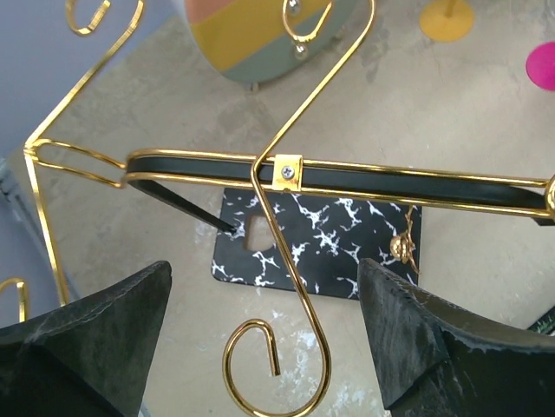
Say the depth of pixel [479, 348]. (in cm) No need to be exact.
Roughly 6 cm

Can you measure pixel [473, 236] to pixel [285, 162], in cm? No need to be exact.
Roughly 34 cm

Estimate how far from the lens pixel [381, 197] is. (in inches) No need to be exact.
Roughly 7 in

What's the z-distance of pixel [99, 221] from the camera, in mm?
Roughly 524 mm

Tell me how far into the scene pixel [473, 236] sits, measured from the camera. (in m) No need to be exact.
Roughly 0.42 m

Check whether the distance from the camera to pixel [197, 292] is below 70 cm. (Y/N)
Y

